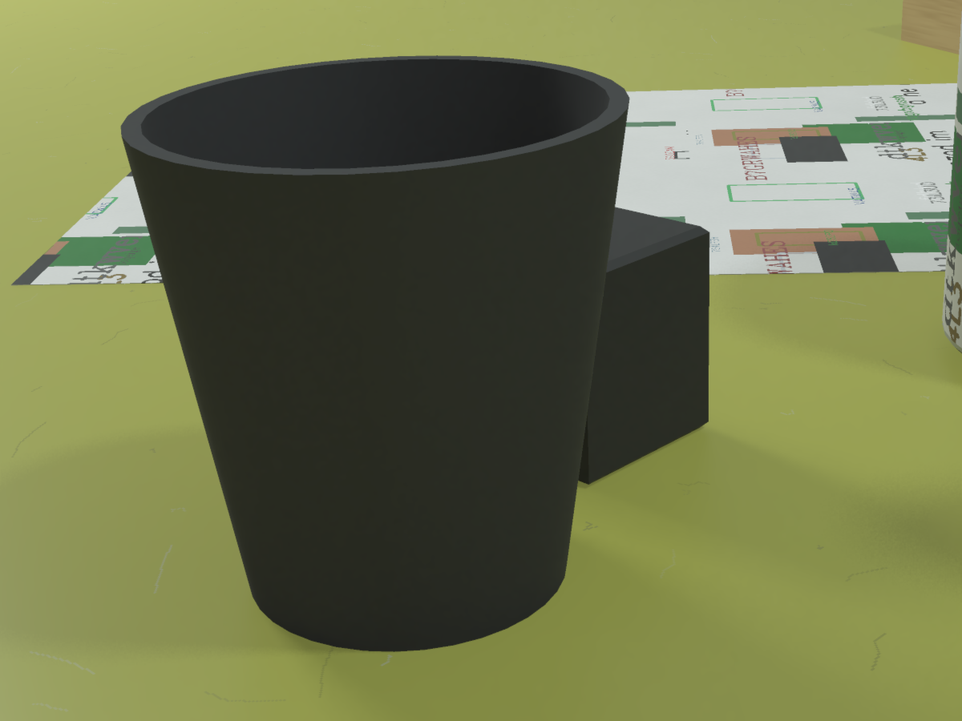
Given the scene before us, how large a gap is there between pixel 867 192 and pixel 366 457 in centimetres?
27.7

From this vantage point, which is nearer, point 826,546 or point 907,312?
point 826,546

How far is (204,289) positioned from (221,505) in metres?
0.081

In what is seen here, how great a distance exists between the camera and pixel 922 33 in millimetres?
663

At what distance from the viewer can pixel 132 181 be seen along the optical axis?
52.3cm

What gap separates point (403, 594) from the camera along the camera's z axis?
25.0cm

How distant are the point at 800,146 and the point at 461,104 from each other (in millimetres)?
266

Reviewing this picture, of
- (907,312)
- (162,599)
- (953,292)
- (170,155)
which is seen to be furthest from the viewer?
(907,312)

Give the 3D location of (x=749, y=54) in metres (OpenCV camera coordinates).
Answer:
(0.109, -0.124, 0.664)

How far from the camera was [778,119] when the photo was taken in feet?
1.835

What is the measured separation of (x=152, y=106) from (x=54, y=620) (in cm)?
8.6

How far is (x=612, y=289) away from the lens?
0.969ft

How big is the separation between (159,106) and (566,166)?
0.233ft

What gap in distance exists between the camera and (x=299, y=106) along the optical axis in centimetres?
28.2

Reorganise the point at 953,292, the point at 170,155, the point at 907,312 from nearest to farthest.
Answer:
the point at 170,155 → the point at 953,292 → the point at 907,312

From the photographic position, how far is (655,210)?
467 mm

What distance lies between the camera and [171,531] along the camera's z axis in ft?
0.972

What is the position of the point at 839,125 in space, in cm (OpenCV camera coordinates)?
(12.0, -7.9, 54.8)

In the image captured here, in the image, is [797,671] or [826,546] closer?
[797,671]

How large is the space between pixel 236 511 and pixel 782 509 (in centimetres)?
9.9

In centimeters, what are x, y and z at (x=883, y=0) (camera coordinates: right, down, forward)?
(18.8, -16.8, 76.3)

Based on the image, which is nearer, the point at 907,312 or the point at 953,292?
the point at 953,292

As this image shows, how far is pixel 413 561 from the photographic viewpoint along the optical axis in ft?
0.809
